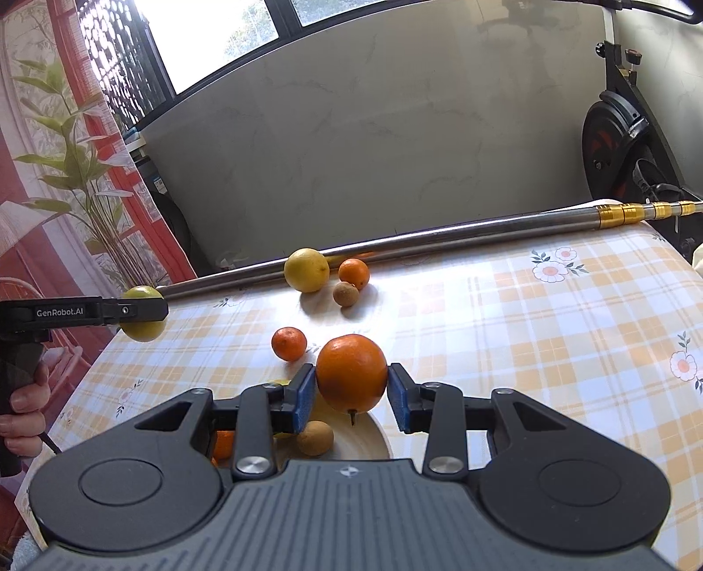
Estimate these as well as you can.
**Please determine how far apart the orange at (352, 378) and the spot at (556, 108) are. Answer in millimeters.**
1413 mm

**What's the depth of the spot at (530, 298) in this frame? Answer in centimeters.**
28 cm

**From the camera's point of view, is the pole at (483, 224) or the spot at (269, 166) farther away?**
the spot at (269, 166)

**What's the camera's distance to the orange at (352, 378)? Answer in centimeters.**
13 cm

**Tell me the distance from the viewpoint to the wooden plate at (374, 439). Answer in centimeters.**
21 cm

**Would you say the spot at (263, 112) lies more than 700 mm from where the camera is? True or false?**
true

